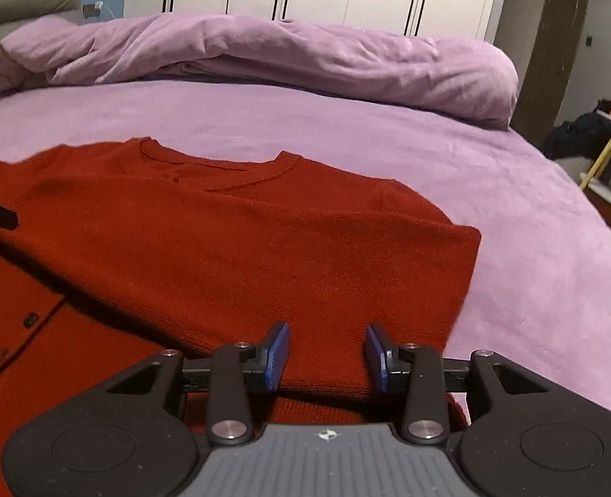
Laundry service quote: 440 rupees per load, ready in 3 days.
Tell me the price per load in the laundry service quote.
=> 440 rupees
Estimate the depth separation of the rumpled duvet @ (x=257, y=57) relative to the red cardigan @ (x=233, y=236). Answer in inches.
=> 17.2 inches.
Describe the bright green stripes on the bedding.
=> The bedding has no green stripes; it is plain light purple.
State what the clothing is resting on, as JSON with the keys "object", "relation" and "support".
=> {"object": "clothing", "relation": "on", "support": "bed"}
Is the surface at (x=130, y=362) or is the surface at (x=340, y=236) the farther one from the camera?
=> The surface at (x=340, y=236).
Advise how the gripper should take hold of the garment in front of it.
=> Pinch a folded edge gently
